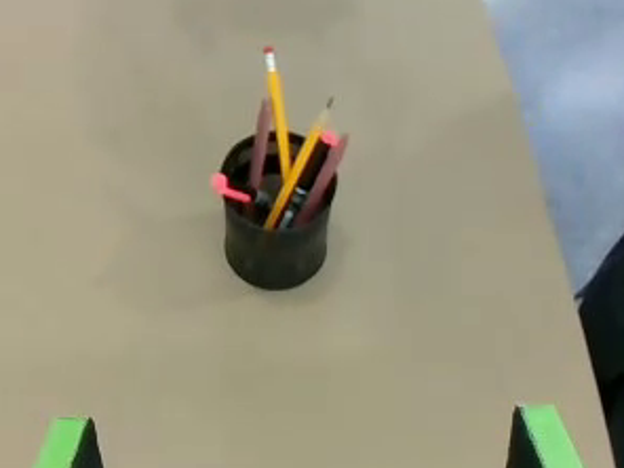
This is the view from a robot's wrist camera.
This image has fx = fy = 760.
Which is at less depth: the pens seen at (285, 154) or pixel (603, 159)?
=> the pens seen at (285, 154)
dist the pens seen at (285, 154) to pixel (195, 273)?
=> around 12.8 centimeters
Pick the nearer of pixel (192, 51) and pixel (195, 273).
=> pixel (195, 273)
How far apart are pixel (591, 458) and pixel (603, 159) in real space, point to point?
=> around 145.2 centimeters
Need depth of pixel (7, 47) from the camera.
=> around 70.2 centimeters
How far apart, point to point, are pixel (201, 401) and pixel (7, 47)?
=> around 40.7 centimeters
